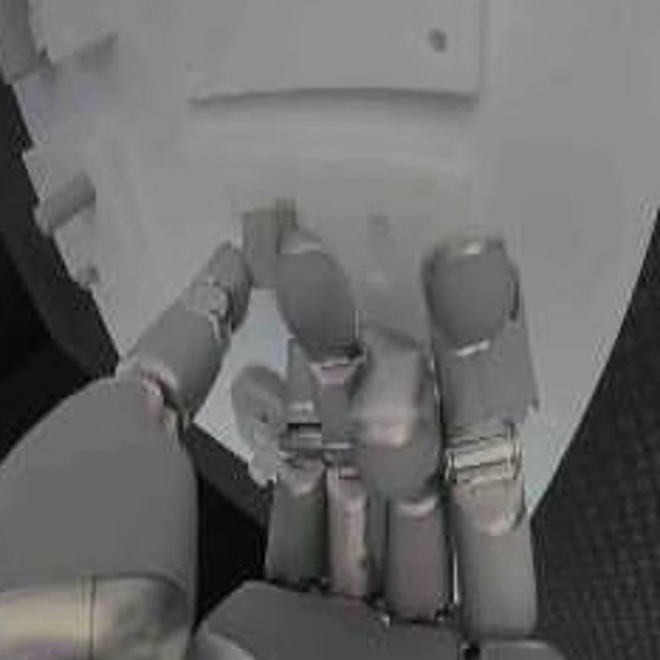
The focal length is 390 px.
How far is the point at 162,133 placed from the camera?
16.2 centimetres

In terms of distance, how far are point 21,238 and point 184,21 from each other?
45.7cm

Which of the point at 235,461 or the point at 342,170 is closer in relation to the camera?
the point at 342,170

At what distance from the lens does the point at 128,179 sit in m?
0.19

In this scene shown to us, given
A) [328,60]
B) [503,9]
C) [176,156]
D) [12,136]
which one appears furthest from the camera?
[12,136]

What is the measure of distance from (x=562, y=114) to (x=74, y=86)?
0.24m

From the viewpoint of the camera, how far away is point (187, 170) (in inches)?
6.40

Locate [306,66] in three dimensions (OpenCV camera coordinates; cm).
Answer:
(-0.5, -6.3, 10.6)

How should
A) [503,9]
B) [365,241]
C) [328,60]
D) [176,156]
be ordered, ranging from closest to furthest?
[503,9]
[328,60]
[365,241]
[176,156]

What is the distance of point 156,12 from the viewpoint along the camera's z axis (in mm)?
127

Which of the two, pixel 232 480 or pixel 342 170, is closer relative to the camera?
pixel 342 170

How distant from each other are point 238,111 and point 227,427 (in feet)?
0.67

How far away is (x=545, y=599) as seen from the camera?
0.593 feet

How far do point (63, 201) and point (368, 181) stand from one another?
6.95 inches

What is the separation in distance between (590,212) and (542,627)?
0.21 m

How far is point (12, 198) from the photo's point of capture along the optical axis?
0.35 m

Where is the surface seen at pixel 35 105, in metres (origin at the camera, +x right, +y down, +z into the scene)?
(-0.209, -0.140, 0.211)

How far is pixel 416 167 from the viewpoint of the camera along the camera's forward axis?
10.6 centimetres

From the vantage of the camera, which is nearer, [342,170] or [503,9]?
[503,9]

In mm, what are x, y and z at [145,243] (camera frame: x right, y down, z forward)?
(-111, -44, 214)

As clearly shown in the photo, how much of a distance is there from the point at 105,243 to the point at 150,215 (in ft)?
0.19

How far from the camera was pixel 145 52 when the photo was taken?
5.52 inches

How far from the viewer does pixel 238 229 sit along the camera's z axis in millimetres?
167
